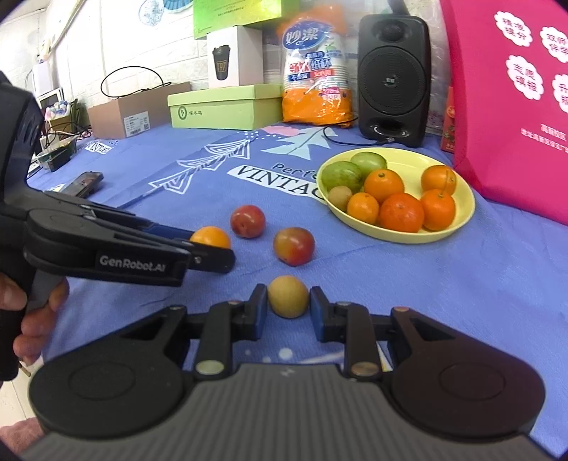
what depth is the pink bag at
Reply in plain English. I'd say 22.9 cm.
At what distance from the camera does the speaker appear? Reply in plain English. 33.6 cm or so.
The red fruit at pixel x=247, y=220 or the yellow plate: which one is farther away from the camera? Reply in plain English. It would be the yellow plate.
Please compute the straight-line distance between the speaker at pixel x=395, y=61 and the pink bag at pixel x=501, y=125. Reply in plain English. Just about 20.0 cm.
